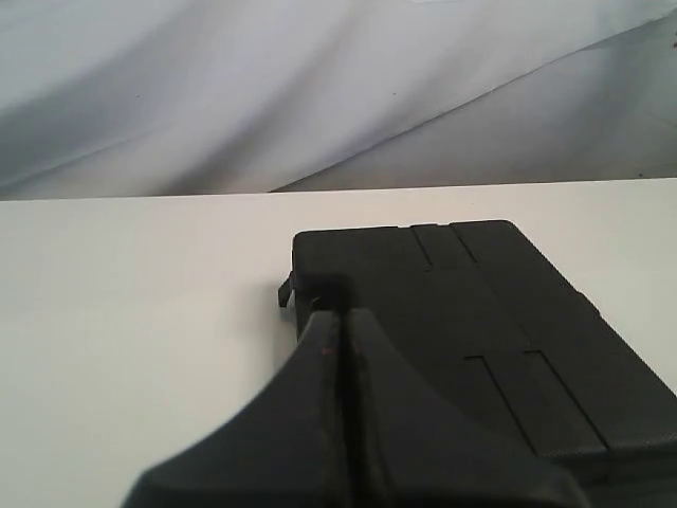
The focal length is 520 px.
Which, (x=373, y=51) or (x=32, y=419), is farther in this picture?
(x=373, y=51)

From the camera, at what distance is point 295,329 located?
0.444 meters

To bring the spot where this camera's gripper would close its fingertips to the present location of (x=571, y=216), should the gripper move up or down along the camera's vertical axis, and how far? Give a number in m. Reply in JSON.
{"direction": "up", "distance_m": 0.049}

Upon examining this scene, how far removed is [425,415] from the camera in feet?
0.239

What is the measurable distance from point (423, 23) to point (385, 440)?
0.896 metres

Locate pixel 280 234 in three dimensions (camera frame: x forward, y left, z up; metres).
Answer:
(0.595, 0.064, -0.004)

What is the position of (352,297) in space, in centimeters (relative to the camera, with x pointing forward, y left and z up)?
(38.8, -1.2, -5.0)

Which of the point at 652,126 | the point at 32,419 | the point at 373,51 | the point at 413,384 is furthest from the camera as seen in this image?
the point at 652,126

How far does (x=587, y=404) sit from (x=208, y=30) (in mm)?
770

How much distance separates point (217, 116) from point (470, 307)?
25.90 inches

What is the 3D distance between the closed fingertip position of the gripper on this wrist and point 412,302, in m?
0.266

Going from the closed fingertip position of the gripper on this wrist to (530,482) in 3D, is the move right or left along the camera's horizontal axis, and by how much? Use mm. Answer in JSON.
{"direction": "right", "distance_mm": 18}

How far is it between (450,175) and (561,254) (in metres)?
0.479

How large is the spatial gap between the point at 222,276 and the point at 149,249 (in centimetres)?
10.6

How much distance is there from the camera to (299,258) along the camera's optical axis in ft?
1.434

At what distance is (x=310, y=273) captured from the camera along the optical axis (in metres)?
0.417

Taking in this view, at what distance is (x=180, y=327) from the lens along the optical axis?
449 millimetres

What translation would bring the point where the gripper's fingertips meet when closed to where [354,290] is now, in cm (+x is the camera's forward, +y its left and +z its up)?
(27.4, -1.2, -1.3)

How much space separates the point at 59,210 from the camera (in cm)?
65.9

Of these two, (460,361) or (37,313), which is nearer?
(460,361)

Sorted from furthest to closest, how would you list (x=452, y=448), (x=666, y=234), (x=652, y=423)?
(x=666, y=234) > (x=652, y=423) > (x=452, y=448)

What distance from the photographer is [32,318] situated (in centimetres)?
46.3

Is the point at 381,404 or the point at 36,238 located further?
the point at 36,238

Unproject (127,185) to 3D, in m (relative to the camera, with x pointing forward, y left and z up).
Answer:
(0.943, 0.377, 0.081)

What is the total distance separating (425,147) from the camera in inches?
38.27

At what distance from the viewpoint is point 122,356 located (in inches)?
16.49

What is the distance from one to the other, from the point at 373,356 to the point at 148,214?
605 mm
